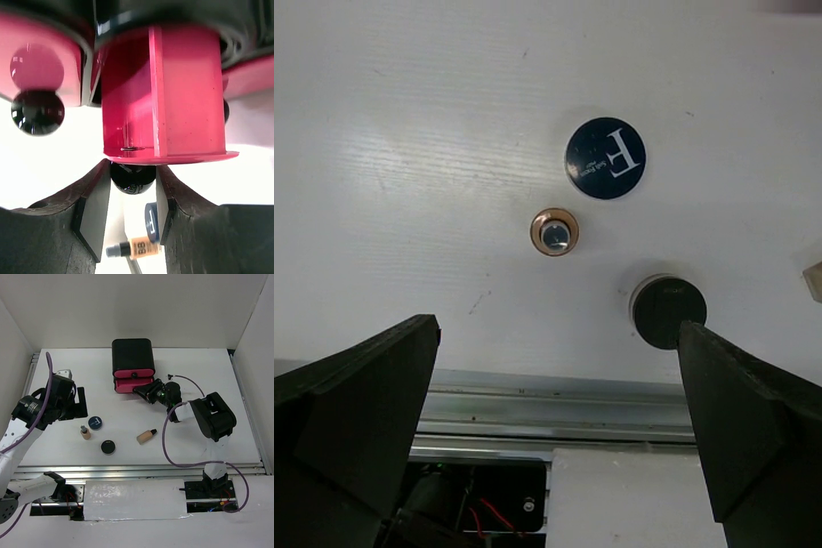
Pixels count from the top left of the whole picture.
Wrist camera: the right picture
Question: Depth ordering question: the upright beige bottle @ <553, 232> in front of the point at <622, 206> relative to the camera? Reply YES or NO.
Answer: YES

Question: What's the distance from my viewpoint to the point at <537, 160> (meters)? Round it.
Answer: 0.37

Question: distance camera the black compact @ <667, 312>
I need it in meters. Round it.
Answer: 0.37

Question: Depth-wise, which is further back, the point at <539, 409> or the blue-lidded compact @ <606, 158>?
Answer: point at <539, 409>

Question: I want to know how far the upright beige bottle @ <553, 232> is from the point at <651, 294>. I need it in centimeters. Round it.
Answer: 12

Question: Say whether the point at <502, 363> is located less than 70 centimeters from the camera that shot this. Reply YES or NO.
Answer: YES

